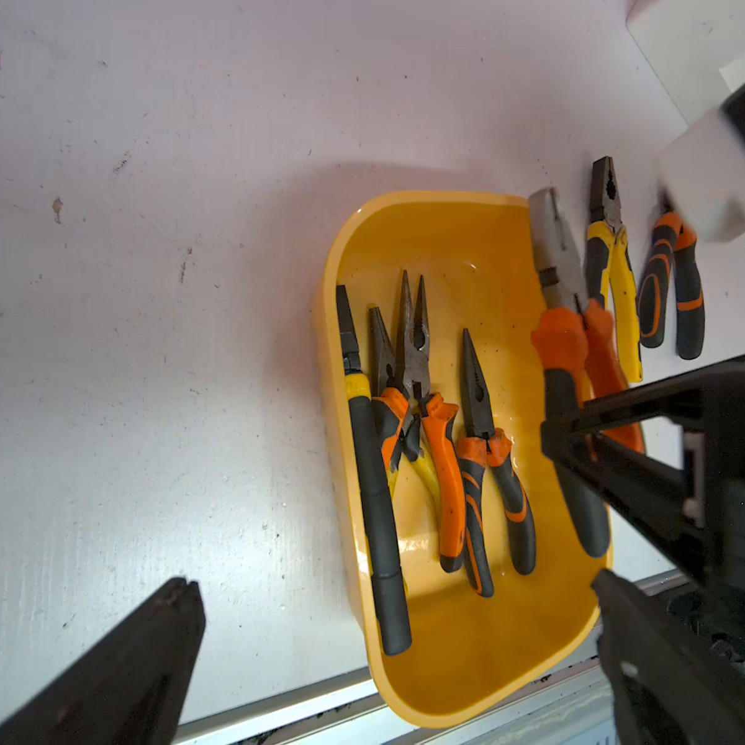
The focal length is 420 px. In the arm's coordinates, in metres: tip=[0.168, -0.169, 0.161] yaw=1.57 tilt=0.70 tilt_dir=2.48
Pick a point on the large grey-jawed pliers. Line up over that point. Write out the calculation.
Large grey-jawed pliers: pixel (564, 335)
Going straight down, the gripper lands at: (266, 482)
Error right in the image ≈ 0.117 m
Error up in the image ≈ 0.070 m
Image right, in the arm's axes = (cos(yaw), sin(yaw)) = (cos(1.57), sin(1.57)) = (0.001, 1.000)
Image up, in the arm's axes = (-sin(yaw), cos(yaw)) = (-1.000, 0.001)
Move = error right · image right + error up · image up = 0.117 · (0.001, 1.000) + 0.070 · (-1.000, 0.001) = (-0.070, 0.117) m
Target = tip + move = (0.168, -0.169) + (-0.070, 0.117) = (0.098, -0.052) m
Length of the move = √((-0.070)² + 0.117²) = 0.136 m
Lined up before the move (within 0.02 m)? 0.136 ≥ 0.02, so no
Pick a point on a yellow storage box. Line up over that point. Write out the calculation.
Yellow storage box: pixel (473, 659)
Going straight down, the gripper lands at: (266, 482)
Error right in the image ≈ 0.106 m
Error up in the image ≈ -0.094 m
Image right, in the arm's axes = (cos(yaw), sin(yaw)) = (cos(1.57), sin(1.57)) = (0.001, 1.000)
Image up, in the arm's axes = (-sin(yaw), cos(yaw)) = (-1.000, 0.001)
Move = error right · image right + error up · image up = 0.106 · (0.001, 1.000) + (-0.094) · (-1.000, 0.001) = (0.094, 0.106) m
Target = tip + move = (0.168, -0.169) + (0.094, 0.106) = (0.262, -0.063) m
Length of the move = √(0.094² + 0.106²) = 0.142 m
Lined up before the move (within 0.02 m)? 0.142 ≥ 0.02, so no
